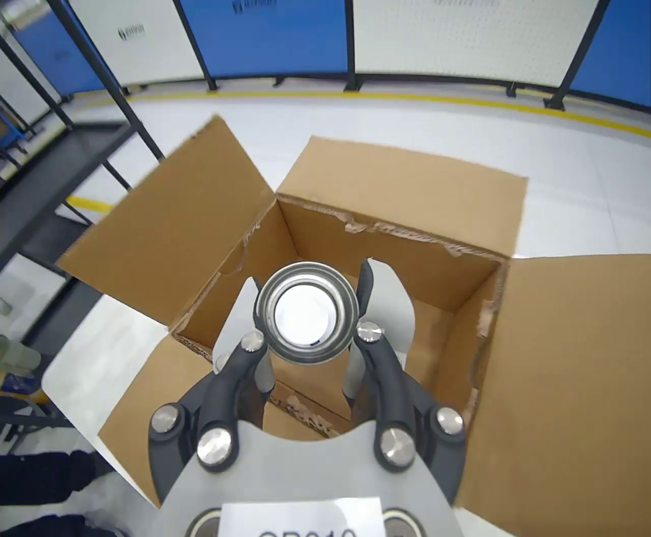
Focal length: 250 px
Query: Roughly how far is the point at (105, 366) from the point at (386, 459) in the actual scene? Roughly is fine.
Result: 56 centimeters
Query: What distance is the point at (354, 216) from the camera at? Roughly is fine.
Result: 32 centimeters
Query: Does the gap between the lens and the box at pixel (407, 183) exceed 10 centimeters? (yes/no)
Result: yes
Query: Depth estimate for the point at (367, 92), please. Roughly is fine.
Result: 195 centimeters
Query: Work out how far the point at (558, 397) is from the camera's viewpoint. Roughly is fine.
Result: 18 centimeters
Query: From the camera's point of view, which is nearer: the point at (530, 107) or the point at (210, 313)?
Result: the point at (210, 313)
